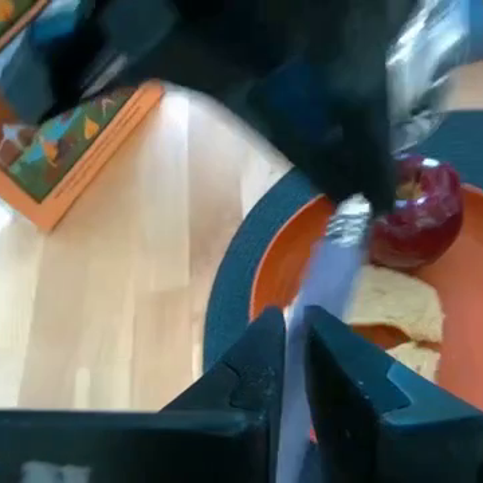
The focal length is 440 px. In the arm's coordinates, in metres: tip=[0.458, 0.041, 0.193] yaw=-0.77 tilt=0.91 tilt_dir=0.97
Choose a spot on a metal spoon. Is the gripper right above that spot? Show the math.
Metal spoon: at (324, 285)
Going straight down, the gripper lands at: (333, 435)
Gap right in the image ≈ 0.009 m (measured in the arm's xy plane; from this camera angle, the point appears left of the landing spot)
Gap up in the image ≈ 0.012 m
Image right, in the arm's axes = (cos(yaw), sin(yaw)) = (cos(-0.77), sin(-0.77)) = (0.718, -0.696)
Image up, in the arm's axes = (-sin(yaw), cos(yaw)) = (0.696, 0.718)
Move = gap right * image right + gap up * image up = 0.009 * (0.718, -0.696) + 0.012 * (0.696, 0.718) = (0.015, 0.002) m
Goal = tip + move = (0.458, 0.041) + (0.015, 0.002) = (0.473, 0.043) m
Distance to move = sqrt(0.015^2 + 0.002^2) = 0.015 m
Lined up (within 0.02 m)? 0.015 < 0.02, so yes
